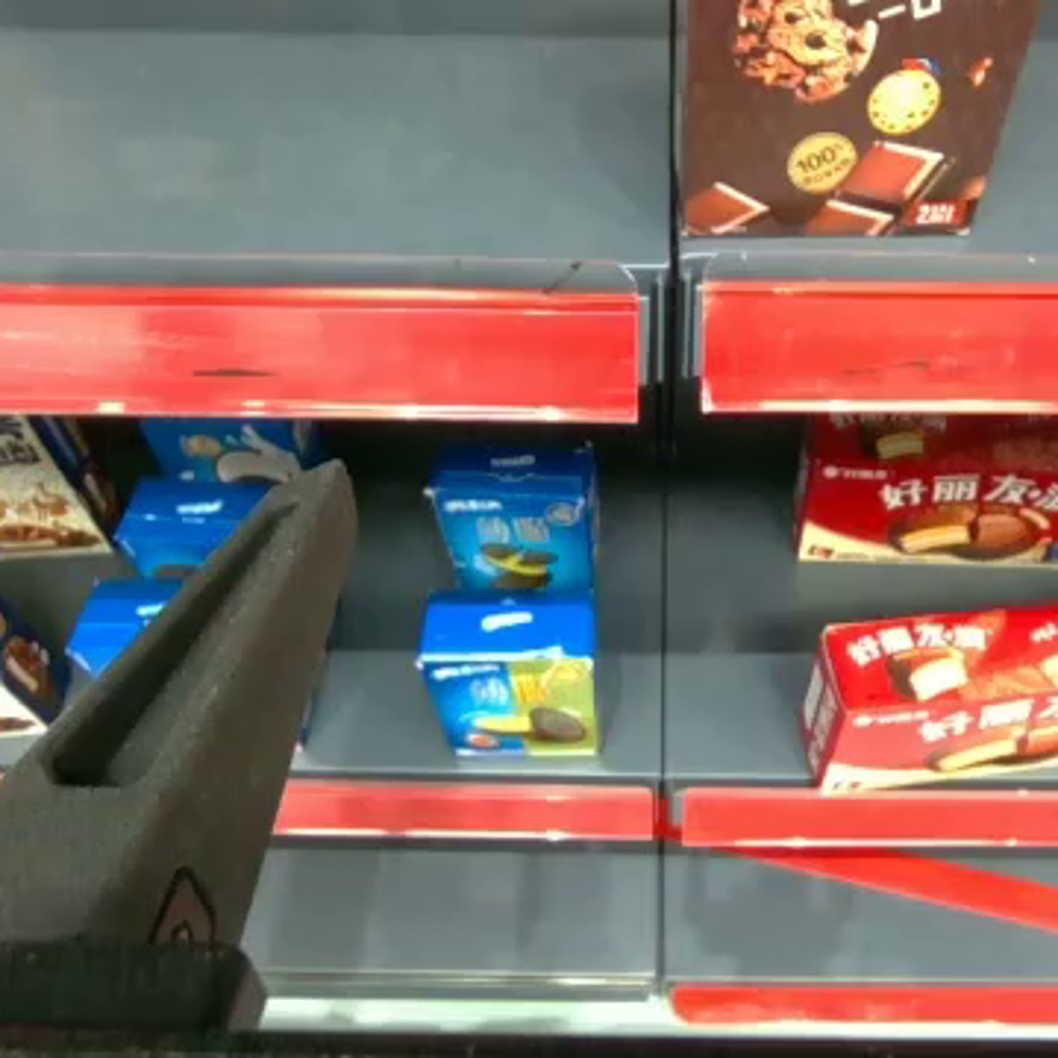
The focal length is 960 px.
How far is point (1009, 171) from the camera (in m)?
0.315
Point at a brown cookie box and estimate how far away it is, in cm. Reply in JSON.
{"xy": [856, 110], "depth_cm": 26.3}
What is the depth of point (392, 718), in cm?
58.1
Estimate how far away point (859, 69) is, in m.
0.254
